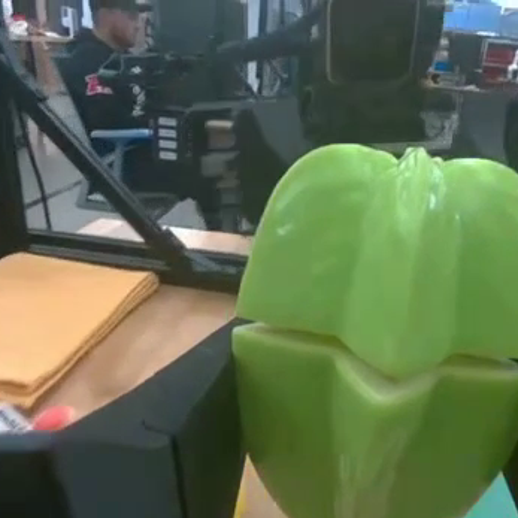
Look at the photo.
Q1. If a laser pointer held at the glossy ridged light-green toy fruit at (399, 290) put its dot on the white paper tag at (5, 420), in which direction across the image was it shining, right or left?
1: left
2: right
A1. 1: left

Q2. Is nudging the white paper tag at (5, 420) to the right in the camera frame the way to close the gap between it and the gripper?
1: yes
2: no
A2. 1: yes

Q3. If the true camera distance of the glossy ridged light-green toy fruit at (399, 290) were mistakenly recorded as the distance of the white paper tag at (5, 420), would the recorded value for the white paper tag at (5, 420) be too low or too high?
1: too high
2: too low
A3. 2: too low

